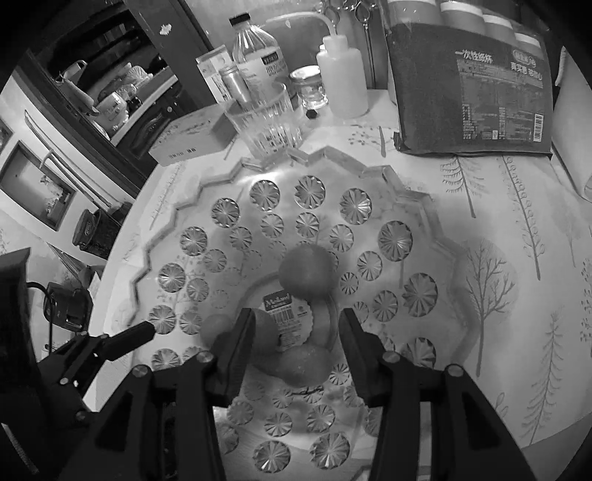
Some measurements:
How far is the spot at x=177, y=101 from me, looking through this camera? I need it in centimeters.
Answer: 104.6 centimetres from the camera.
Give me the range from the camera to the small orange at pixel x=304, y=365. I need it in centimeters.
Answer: The camera is 14.2 centimetres from the small orange at pixel x=304, y=365.
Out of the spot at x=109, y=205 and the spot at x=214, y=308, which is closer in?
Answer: I'd say the spot at x=214, y=308.
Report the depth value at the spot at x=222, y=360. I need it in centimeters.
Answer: Somewhere near 7.7 centimetres.
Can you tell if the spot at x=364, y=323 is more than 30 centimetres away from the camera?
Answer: no
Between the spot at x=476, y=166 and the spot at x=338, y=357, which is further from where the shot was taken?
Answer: Farther: the spot at x=476, y=166
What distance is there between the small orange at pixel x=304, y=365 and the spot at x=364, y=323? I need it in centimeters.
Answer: Roughly 5.8 centimetres.
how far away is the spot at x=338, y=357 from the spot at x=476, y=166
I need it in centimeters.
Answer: It comes to 27.2 centimetres.
